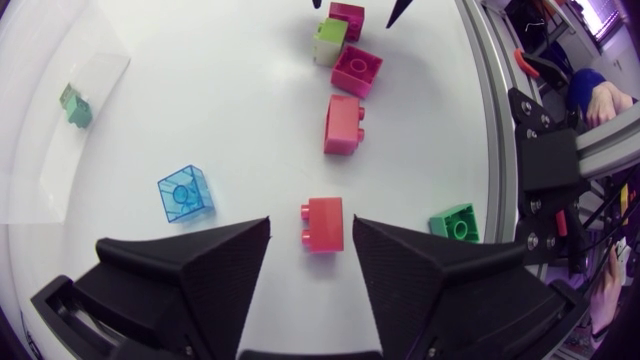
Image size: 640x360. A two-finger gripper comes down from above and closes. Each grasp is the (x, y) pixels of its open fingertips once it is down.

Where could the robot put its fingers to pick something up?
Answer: [[285, 223], [354, 223]]

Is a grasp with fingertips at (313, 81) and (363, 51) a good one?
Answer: Yes

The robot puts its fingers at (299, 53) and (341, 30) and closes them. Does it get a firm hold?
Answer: No

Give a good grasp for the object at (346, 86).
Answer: [[307, 38], [383, 89]]

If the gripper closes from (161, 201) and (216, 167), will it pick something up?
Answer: Yes

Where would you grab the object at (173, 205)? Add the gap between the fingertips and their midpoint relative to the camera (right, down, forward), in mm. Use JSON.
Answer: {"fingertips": [[152, 203], [232, 170]], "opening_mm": 76, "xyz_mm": [-92, 19, 152]}

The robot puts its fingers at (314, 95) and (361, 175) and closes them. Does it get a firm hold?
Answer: Yes

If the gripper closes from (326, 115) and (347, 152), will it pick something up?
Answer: No

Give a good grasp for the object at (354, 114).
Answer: [[309, 130], [371, 134]]

